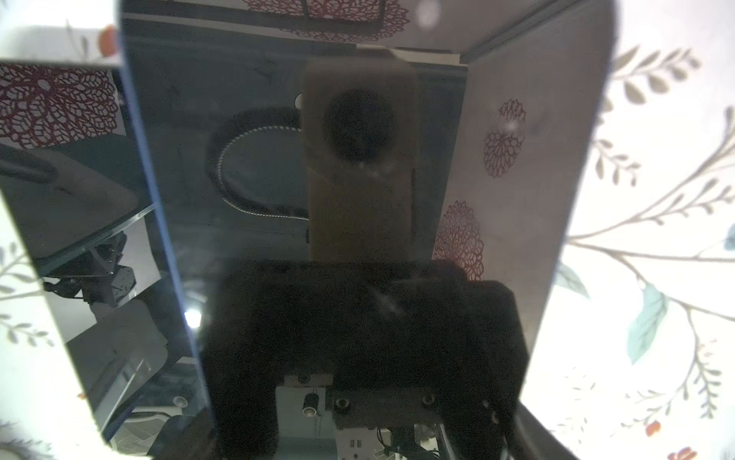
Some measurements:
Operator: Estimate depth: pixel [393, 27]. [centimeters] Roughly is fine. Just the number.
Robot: 8
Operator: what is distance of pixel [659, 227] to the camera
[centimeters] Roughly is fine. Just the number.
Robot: 10
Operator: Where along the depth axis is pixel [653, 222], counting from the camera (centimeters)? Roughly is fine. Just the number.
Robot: 9
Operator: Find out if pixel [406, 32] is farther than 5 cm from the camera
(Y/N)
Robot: Y
